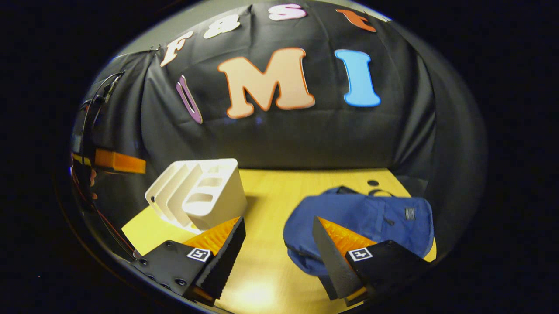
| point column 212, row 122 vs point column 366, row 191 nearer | point column 366, row 191 |
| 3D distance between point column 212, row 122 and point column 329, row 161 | 59.2 centimetres |
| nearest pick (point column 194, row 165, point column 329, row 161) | point column 194, row 165 |
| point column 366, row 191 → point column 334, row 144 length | 26.2 centimetres |
